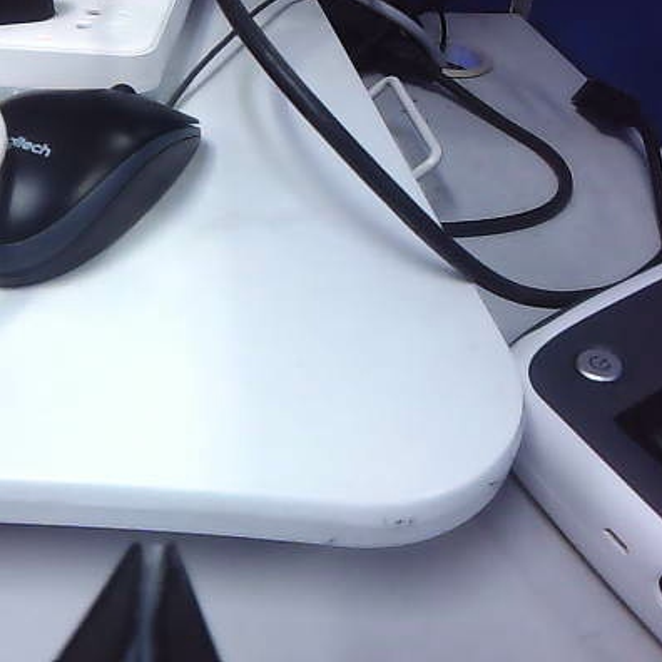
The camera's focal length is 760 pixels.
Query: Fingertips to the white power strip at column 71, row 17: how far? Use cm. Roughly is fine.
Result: 29 centimeters
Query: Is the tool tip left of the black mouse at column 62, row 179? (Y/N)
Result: N
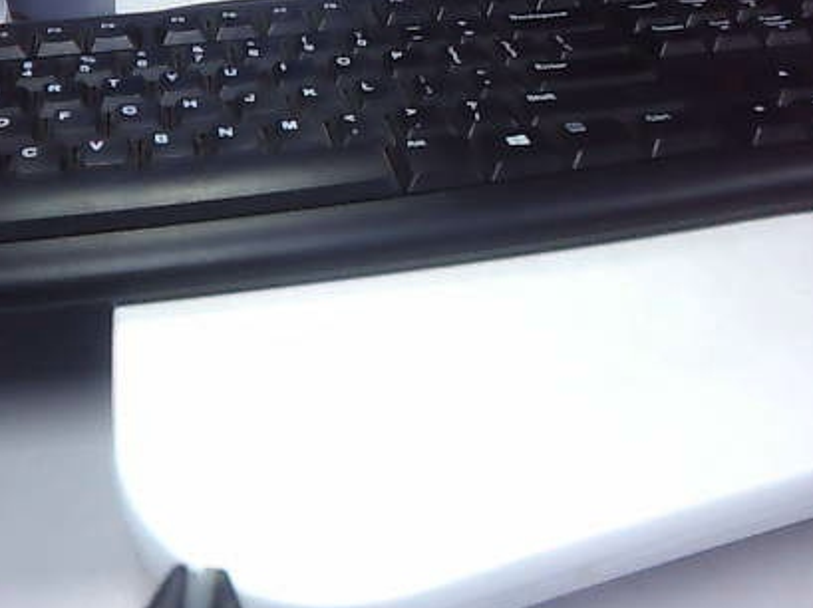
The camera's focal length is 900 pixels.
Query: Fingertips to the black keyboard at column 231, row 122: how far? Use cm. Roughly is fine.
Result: 19 centimeters
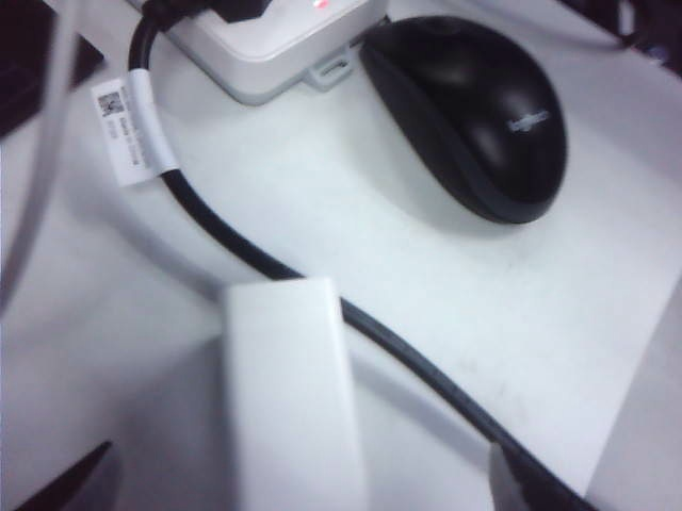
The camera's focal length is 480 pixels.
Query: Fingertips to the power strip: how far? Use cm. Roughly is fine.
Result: 15 centimeters
